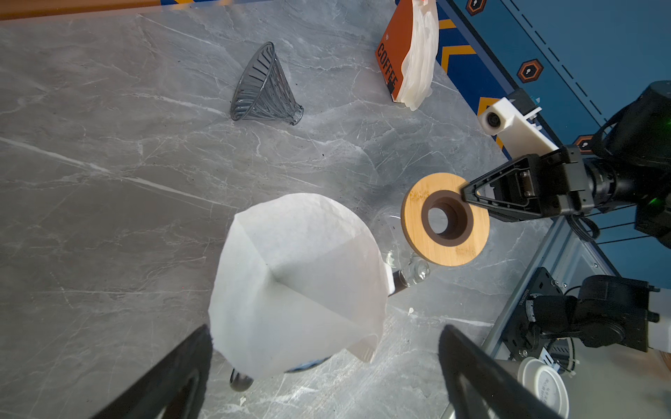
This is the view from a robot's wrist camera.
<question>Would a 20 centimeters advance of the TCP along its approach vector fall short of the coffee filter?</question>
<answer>No</answer>
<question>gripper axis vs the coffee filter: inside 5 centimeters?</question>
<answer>No</answer>
